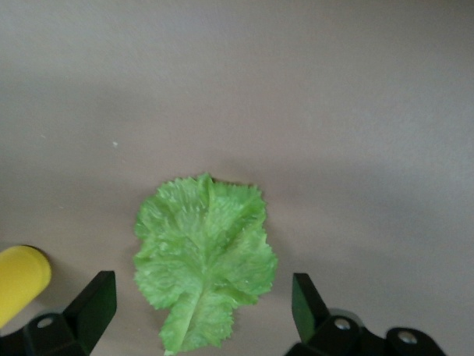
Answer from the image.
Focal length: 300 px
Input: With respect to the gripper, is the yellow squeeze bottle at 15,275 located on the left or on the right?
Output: Hmm, left.
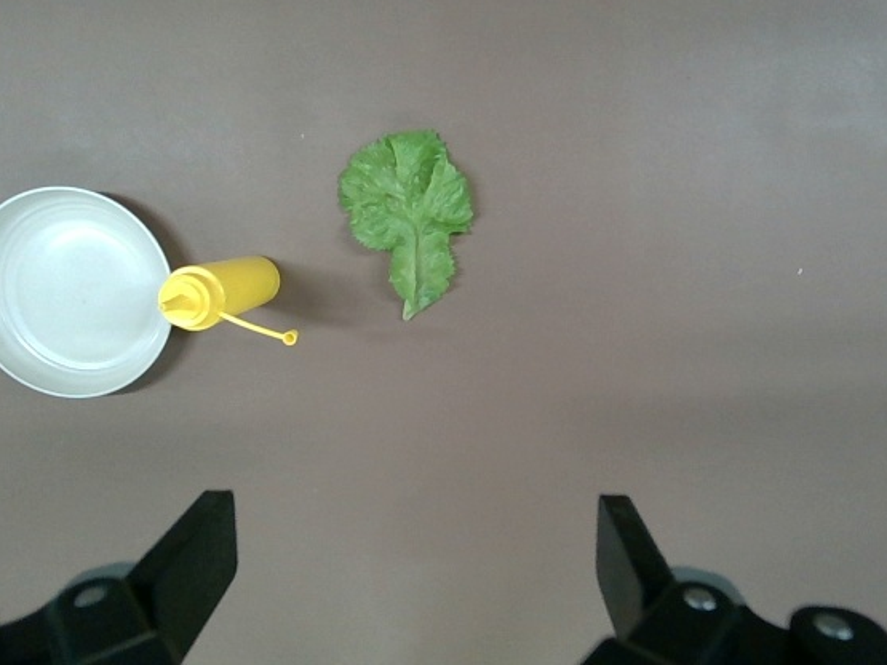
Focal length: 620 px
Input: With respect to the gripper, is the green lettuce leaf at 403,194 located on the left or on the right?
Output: Hmm, left.
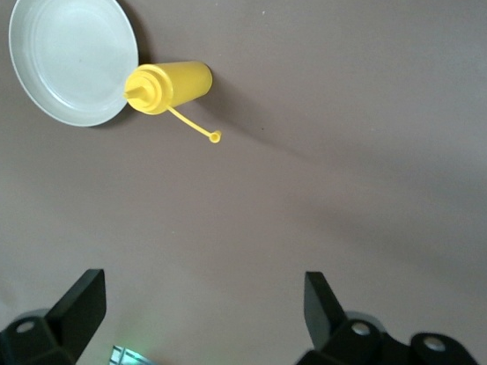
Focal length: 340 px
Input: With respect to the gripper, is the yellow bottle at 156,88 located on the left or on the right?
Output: Hmm, left.
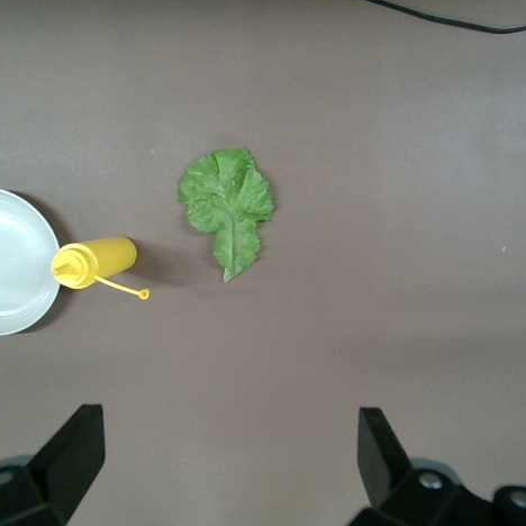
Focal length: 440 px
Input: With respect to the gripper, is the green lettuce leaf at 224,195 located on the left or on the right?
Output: Hmm, left.
